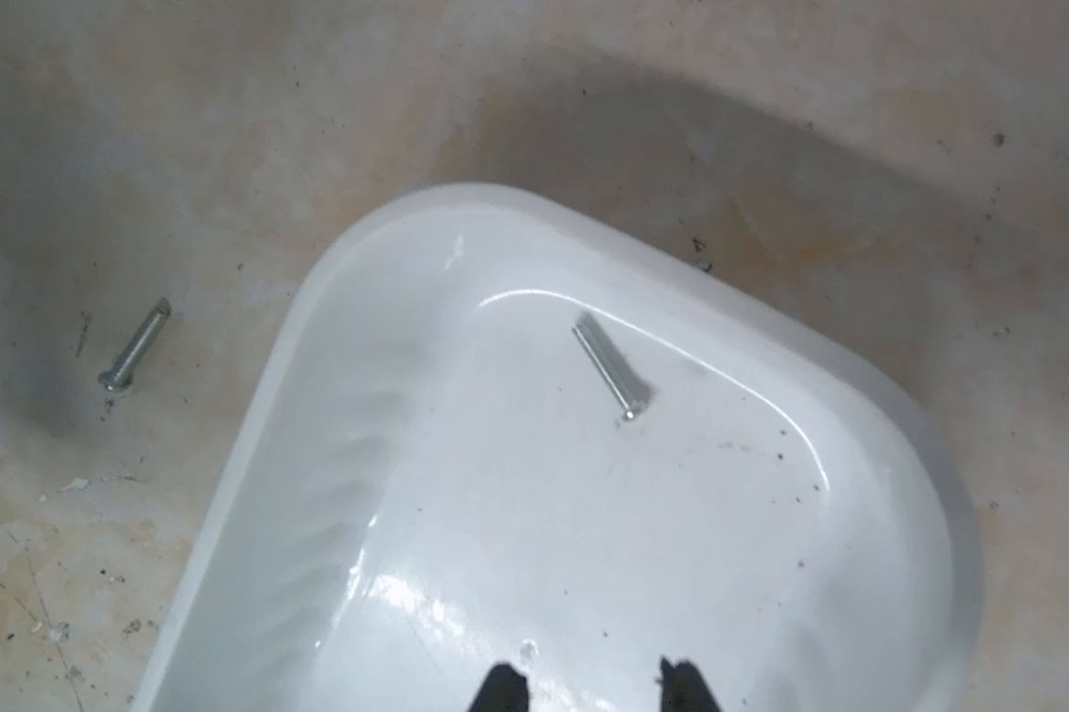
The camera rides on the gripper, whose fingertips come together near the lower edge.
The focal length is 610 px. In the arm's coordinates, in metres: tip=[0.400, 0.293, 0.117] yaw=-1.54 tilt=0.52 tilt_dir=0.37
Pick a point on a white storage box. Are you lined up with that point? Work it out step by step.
White storage box: pixel (620, 554)
Spot straight below the gripper: (620, 535)
Error right in the picture ≈ 0.000 m
Error up in the picture ≈ -0.005 m
Picture right, in the arm's axes = (cos(yaw), sin(yaw)) = (cos(-1.54), sin(-1.54)) = (0.031, -1.000)
Picture up, in the arm's axes = (-sin(yaw), cos(yaw)) = (1.000, 0.031)
Move = error right · picture right + error up · picture up = 0.000 · (0.031, -1.000) + (-0.005) · (1.000, 0.031) = (-0.005, 0.000) m
Target = tip + move = (0.400, 0.293) + (-0.005, 0.000) = (0.395, 0.293) m
Length of the move = √((-0.005)² + 0.000²) = 0.005 m
Lined up (within 0.02 m)? 0.005 < 0.02, so yes
